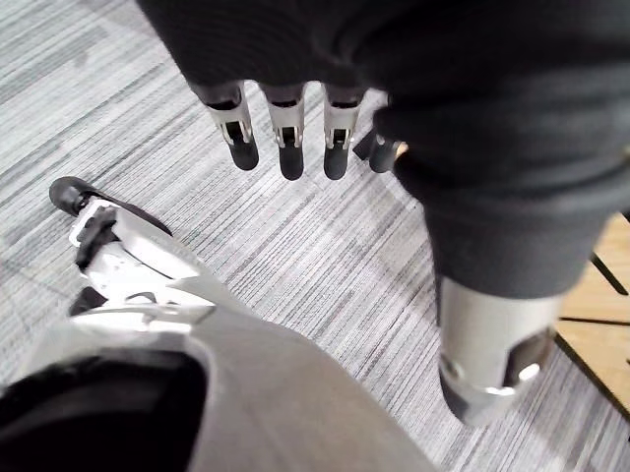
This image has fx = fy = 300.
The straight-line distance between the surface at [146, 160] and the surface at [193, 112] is 5.2 inches.
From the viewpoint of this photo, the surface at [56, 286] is 19.2 inches away.
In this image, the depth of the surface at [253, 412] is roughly 4.4 inches.
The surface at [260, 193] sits 23.5 inches from the camera.
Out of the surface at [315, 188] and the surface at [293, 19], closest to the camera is the surface at [293, 19].
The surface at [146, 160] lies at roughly 21.7 inches from the camera.
